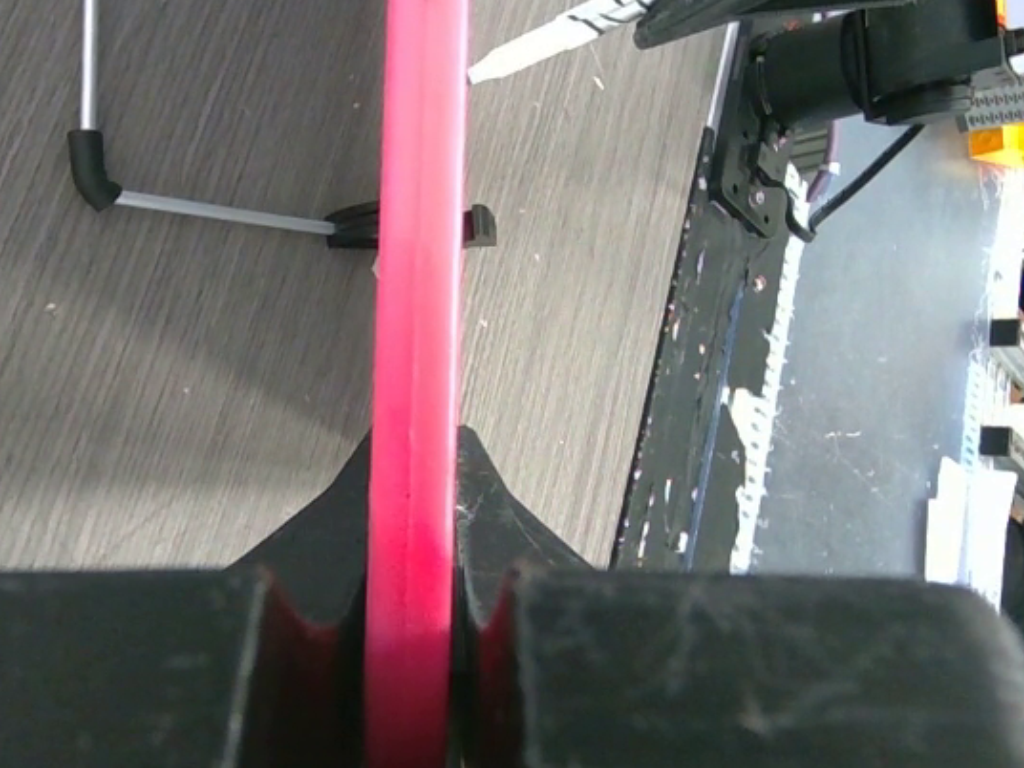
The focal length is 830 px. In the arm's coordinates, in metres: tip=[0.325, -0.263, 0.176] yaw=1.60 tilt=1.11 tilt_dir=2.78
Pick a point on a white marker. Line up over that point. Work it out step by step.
White marker: at (618, 6)
Where the gripper would land: (126, 433)
Error right in the picture: about 0.088 m
Error up in the picture: about 0.120 m
Picture right, in the arm's axes = (cos(yaw), sin(yaw)) = (cos(1.60), sin(1.60)) = (-0.029, 1.000)
Picture up, in the arm's axes = (-sin(yaw), cos(yaw)) = (-1.000, -0.029)
Move = error right * picture right + error up * picture up = 0.088 * (-0.029, 1.000) + 0.120 * (-1.000, -0.029) = (-0.123, 0.085) m
Target = tip + move = (0.325, -0.263) + (-0.123, 0.085) = (0.202, -0.178) m
Distance to move = sqrt((-0.123)^2 + 0.085^2) = 0.150 m
Already lined up (within 0.02 m)? 0.150 >= 0.02, so no
